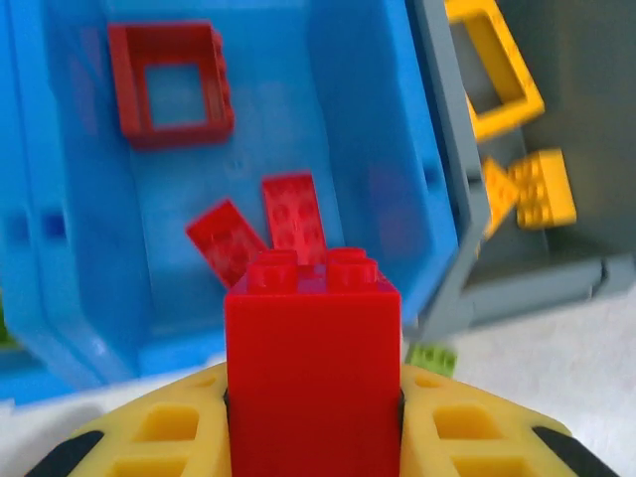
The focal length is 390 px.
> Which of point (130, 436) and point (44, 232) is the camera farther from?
Point (44, 232)
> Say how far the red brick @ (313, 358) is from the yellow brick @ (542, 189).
~25.6 cm
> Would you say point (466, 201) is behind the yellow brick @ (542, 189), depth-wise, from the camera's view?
No
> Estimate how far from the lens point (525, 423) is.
~6.2 cm
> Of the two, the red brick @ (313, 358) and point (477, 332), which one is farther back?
Point (477, 332)
